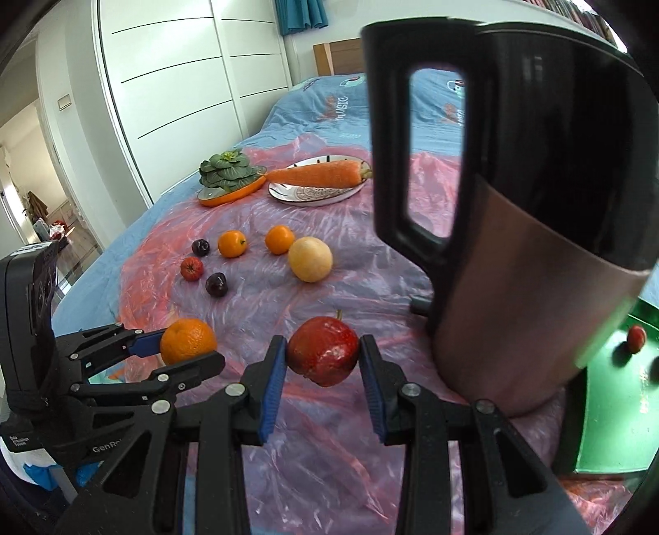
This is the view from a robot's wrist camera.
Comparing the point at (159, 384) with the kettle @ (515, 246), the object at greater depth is the point at (159, 384).
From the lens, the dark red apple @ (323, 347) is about 104 mm away.
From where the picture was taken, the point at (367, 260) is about 276 mm away.
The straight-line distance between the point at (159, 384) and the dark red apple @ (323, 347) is 98 mm.
